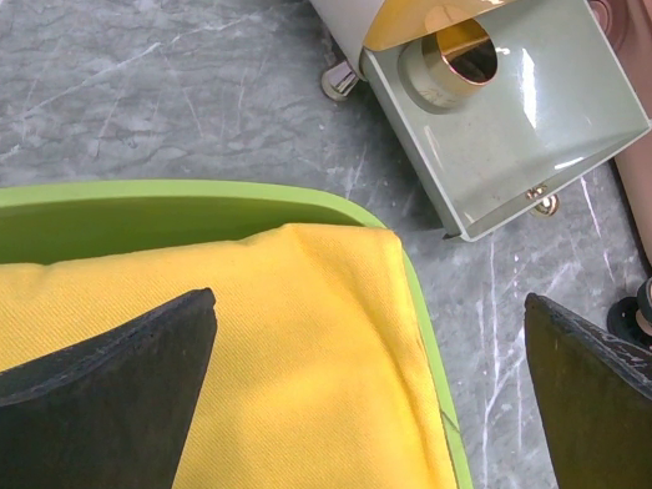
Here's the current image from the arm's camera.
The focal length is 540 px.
- how much further does the gripper need to advance to be level with the green tray seen at 43,223
Use cm. Format: JSON
- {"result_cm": 6.4}
- The yellow cloth seen at 314,458 closer than 18 cm to the fingertips? Format: JSON
- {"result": true}
- Quick one: is the green tray seen at 43,223 leftward of the tool tip? Format: JSON
- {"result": true}
